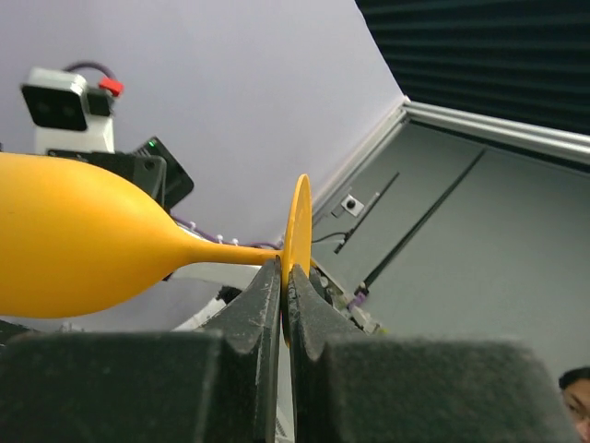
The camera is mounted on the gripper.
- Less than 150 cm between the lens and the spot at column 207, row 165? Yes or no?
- Yes.
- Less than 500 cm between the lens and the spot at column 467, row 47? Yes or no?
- Yes.
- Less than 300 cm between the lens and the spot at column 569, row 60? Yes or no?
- Yes.
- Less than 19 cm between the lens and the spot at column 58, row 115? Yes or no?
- No.
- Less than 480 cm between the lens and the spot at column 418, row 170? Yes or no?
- Yes.
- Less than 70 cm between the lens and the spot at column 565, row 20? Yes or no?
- No.
